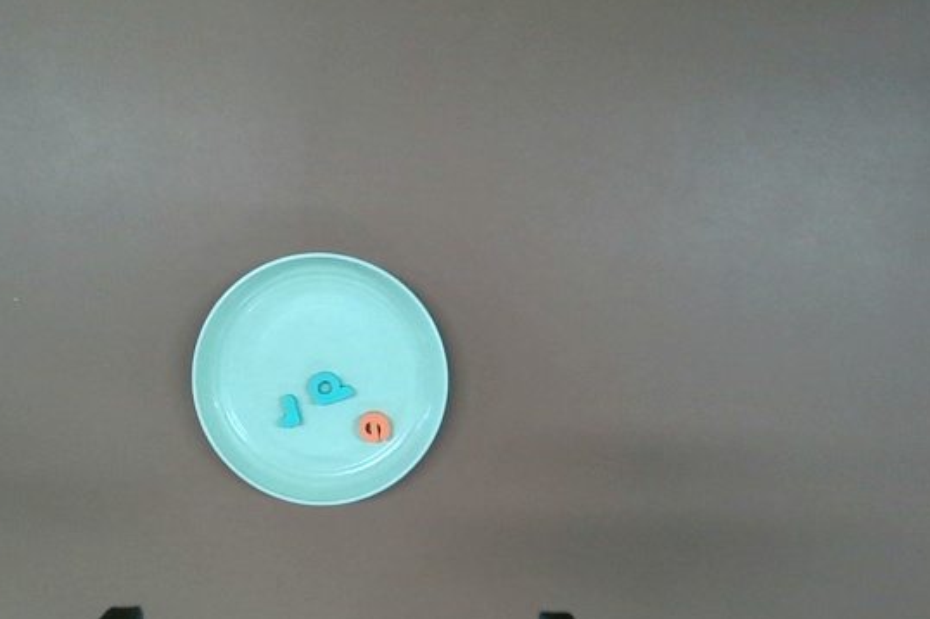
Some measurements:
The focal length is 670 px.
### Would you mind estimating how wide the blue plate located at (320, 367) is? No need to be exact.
20cm

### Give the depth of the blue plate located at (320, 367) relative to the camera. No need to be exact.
54cm

